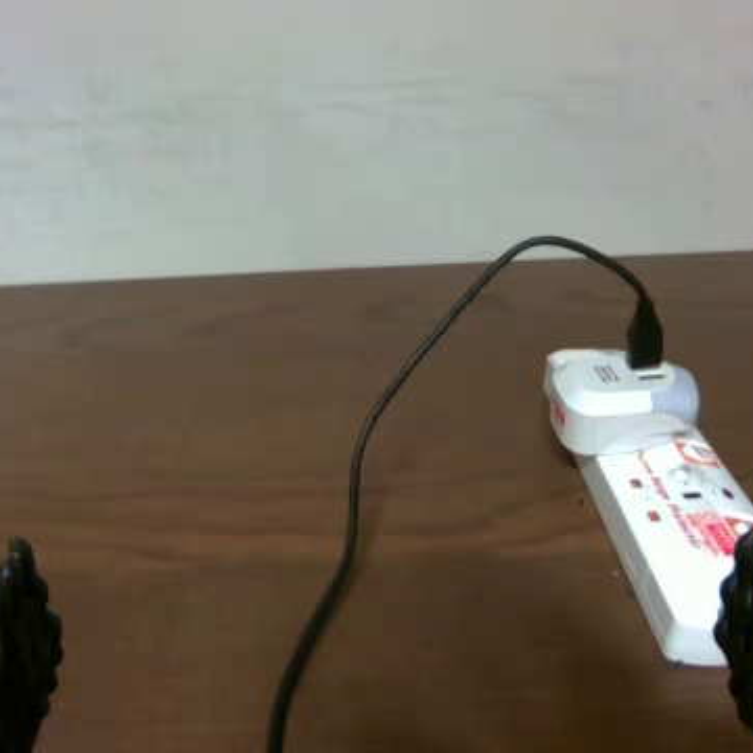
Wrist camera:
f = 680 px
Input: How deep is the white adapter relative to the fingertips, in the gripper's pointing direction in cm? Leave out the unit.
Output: 17.5
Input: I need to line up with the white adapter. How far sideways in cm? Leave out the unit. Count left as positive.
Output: -13.2
